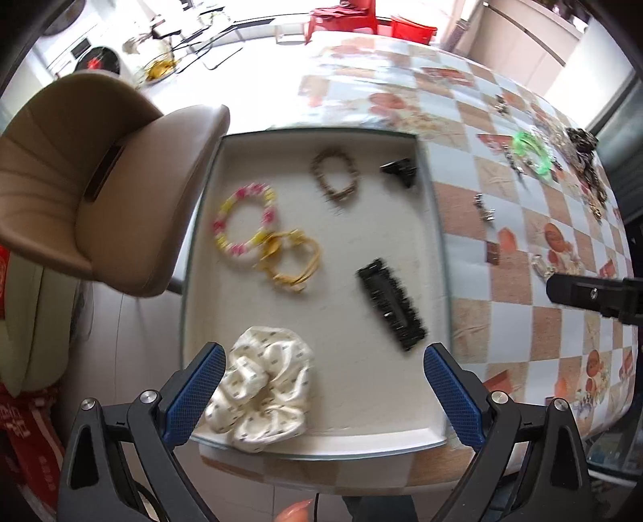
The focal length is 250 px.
Q1. How long is the black hair clip near <392, 305>, in centimeters? Tell me briefly.
A1. 8.0cm end to end.

Q2. How far is the white tray near <402, 442> located from the cream scrunchie near <263, 396>, in centimeters? Tell me briefly.
A2. Somewhere around 11.9cm.

Q3. Estimate how far from the lens the cream scrunchie near <263, 396> is. Answer in centimeters. Tell me briefly.
A3. Close to 16.7cm.

Q4. how far away is the small black clip near <400, 169> from the black hair clip near <392, 305>
Answer in centimeters. Tell me briefly.
A4. About 13.6cm, straight-line.

